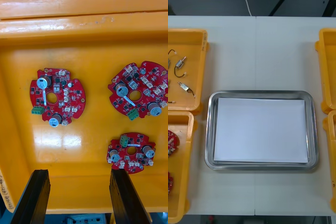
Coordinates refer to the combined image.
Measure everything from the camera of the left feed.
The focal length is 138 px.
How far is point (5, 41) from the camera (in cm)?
14.9
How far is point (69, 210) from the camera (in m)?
0.25
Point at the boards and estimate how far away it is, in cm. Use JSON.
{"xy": [58, 97], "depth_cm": 21.5}
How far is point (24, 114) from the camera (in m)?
0.24
